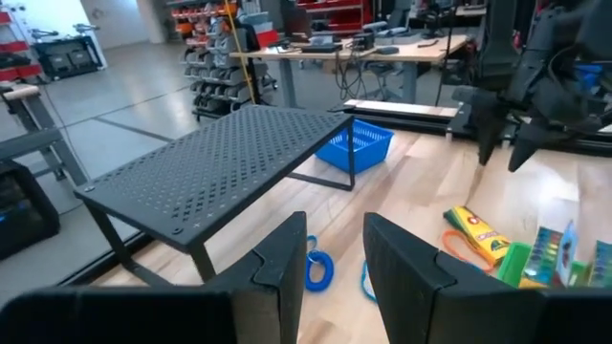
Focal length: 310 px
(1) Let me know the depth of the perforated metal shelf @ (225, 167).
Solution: around 36.9 centimeters
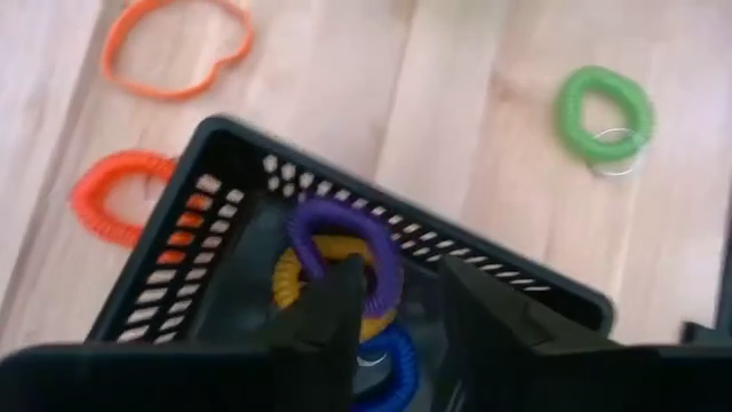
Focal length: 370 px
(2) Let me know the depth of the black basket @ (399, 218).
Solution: around 13.3 centimeters
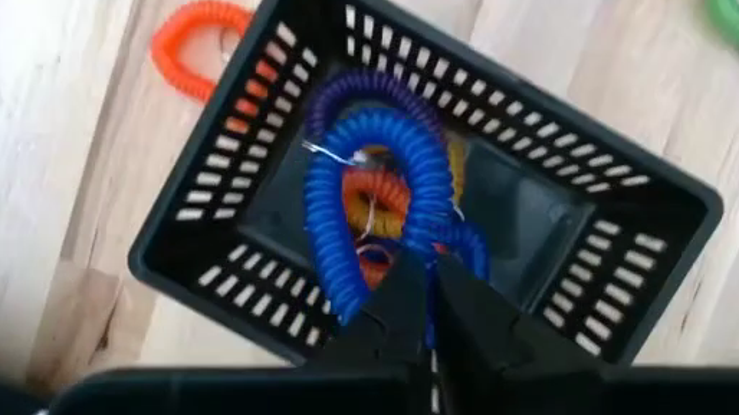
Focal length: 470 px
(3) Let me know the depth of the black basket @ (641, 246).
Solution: around 15.6 centimeters
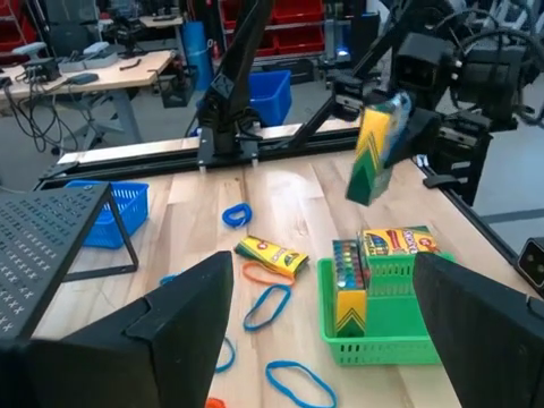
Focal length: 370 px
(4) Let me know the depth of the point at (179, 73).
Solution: around 236.2 centimeters
